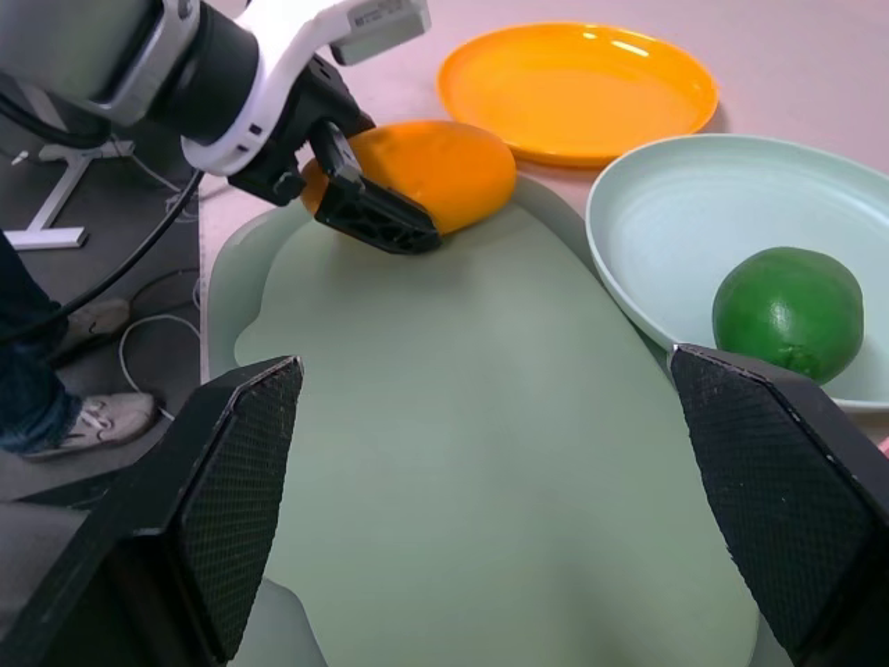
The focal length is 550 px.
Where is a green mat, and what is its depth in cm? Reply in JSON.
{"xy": [472, 473], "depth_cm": 21.5}
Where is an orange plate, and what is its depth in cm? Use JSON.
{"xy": [578, 92], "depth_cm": 40.1}
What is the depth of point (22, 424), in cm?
91.4
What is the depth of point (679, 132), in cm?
34.9
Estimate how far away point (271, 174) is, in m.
0.24
